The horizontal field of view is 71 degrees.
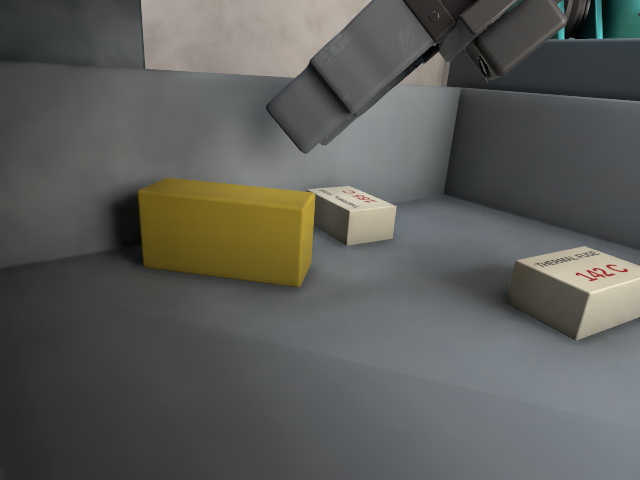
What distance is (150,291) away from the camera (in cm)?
22.6

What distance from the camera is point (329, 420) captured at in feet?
0.492

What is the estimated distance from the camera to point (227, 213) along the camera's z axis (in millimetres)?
231

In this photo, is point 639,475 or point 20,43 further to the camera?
point 20,43

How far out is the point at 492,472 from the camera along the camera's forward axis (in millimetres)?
134

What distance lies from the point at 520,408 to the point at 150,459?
12.5cm

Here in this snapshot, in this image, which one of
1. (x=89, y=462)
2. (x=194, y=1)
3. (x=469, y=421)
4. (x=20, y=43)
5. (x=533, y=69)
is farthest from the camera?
(x=194, y=1)

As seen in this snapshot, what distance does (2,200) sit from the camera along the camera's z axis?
0.231m

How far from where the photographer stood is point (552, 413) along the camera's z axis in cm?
16.0

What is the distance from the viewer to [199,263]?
24.4cm

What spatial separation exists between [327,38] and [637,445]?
2.045 m

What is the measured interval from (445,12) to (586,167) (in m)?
0.235

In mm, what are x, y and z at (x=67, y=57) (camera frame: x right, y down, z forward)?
(-134, -97, 239)

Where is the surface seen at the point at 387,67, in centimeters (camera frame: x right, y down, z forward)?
(2.9, -7.3, 19.0)

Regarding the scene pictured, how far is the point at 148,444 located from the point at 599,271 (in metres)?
0.214

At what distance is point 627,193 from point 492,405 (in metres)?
0.254

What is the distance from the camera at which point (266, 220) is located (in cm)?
22.9

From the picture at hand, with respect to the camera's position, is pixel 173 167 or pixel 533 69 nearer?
pixel 173 167

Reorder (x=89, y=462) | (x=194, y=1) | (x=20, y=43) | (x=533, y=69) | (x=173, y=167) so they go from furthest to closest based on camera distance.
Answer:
(x=194, y=1), (x=533, y=69), (x=173, y=167), (x=20, y=43), (x=89, y=462)

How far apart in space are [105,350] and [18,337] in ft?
0.124

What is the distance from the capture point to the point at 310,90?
20.1 centimetres

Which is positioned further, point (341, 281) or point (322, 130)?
point (341, 281)

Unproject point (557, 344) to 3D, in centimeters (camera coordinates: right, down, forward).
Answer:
(10.8, 4.7, 20.4)
